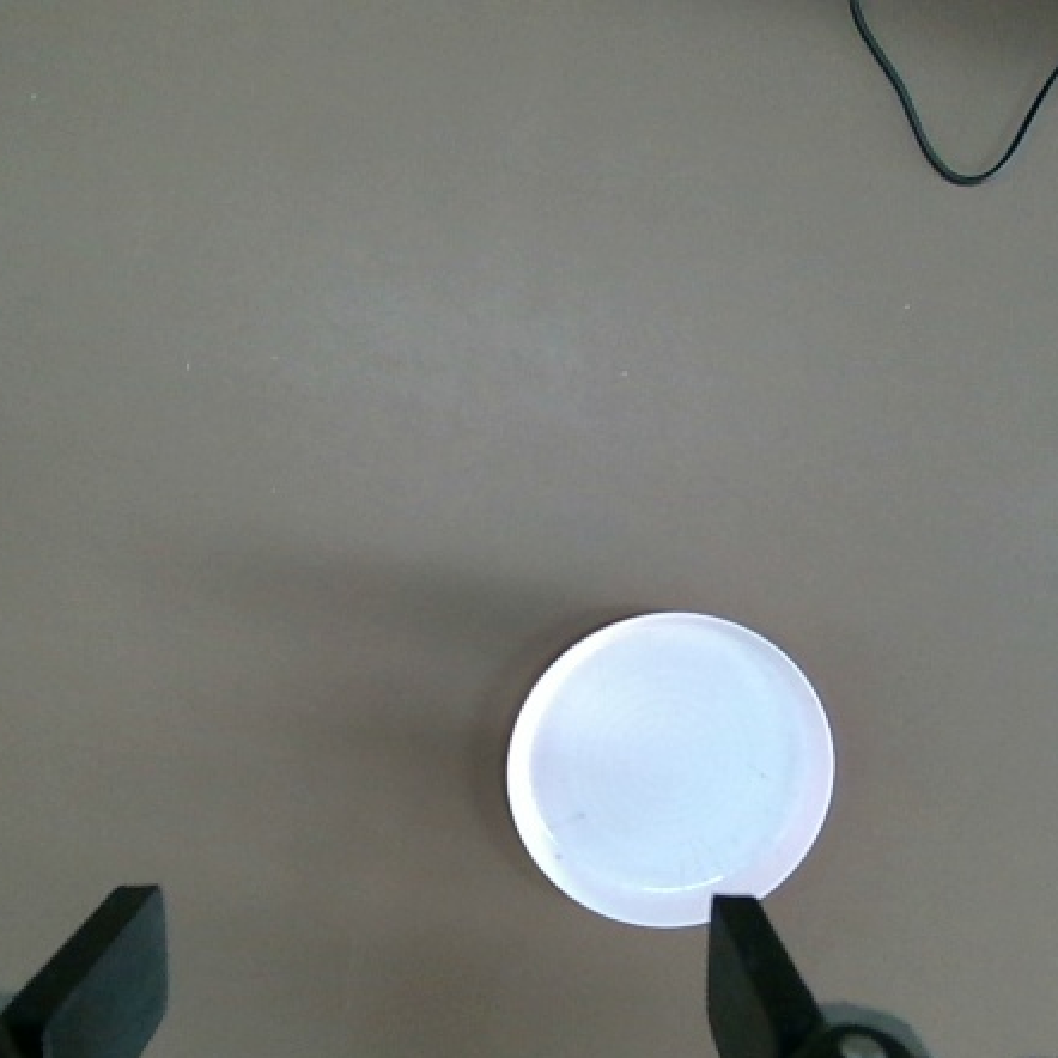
> To pick up the plate, how wide is it across?
0.185 m.
> Find the depth of the plate.
0.533 m.
